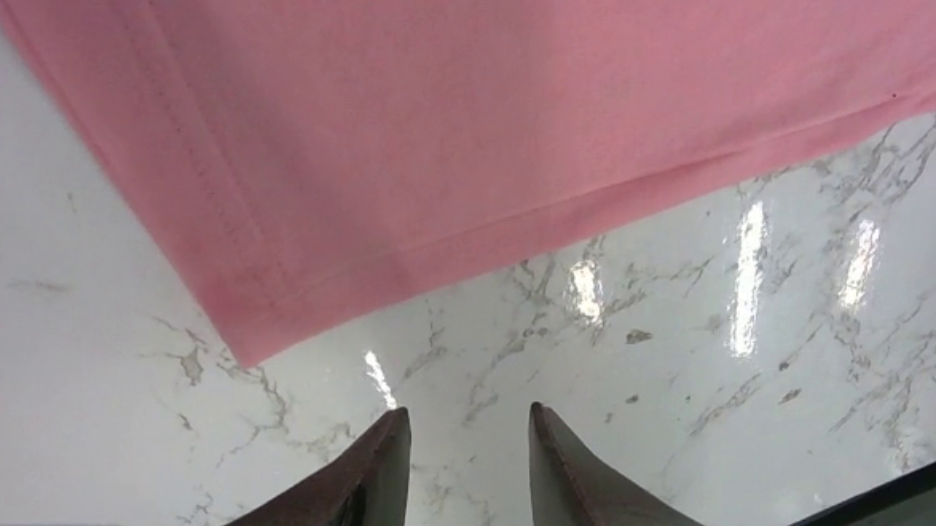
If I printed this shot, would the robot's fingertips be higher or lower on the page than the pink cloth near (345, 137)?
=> lower
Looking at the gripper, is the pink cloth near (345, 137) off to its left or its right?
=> left
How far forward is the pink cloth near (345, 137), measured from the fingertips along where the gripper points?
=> around 0.05 m
